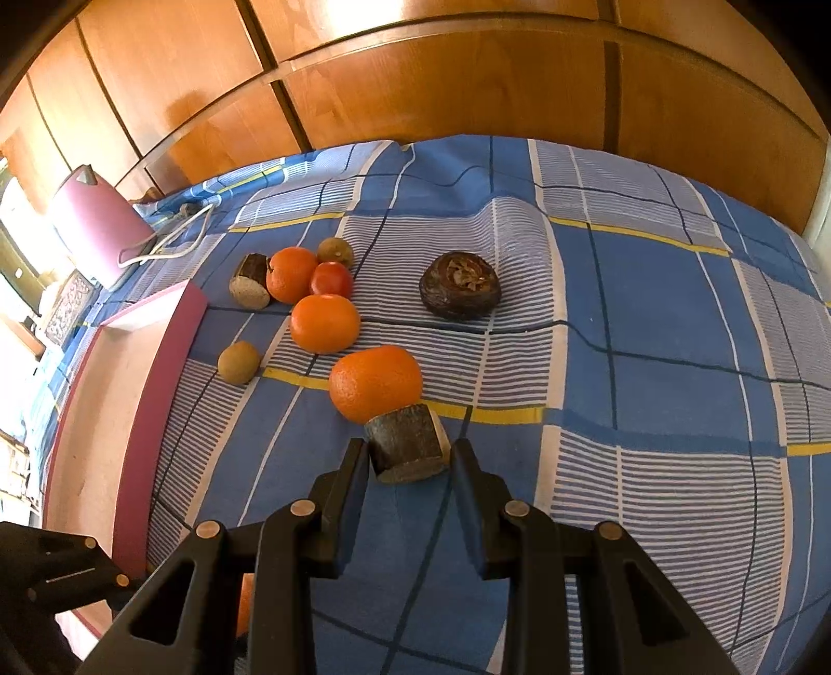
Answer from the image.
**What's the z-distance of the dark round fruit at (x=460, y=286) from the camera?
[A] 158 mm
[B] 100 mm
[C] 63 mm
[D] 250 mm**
A

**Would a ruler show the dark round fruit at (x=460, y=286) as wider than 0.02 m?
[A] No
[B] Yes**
B

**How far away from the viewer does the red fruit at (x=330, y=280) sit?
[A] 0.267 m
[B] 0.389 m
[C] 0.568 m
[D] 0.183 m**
D

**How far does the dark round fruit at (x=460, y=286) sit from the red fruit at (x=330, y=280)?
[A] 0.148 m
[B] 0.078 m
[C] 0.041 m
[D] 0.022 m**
B

